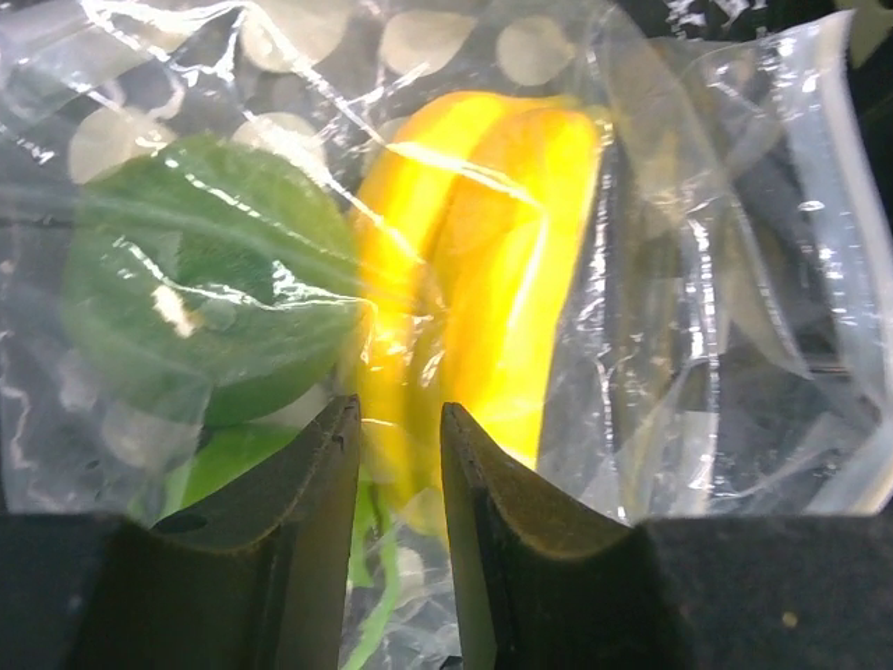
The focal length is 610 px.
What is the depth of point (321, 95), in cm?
17.9
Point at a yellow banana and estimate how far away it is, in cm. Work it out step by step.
Position in the image: (398, 212)
Edge pixels: (365, 442), (477, 92)
Apparent size = √((477 - 365)² + (442 - 92)²) = 367 px
Physical size ≈ 9.7 cm
Depth = focal length · physical size / apparent size = 610 · 9.7 / 367 = 16.1 cm
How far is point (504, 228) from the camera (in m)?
0.15
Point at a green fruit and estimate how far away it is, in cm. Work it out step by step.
Position in the image: (209, 271)
Edge pixels: (70, 252), (355, 311)
Apparent size = √((355 - 70)² + (311 - 252)²) = 291 px
Physical size ≈ 7.1 cm
Depth = focal length · physical size / apparent size = 610 · 7.1 / 291 = 14.9 cm
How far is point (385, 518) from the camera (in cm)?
16.4
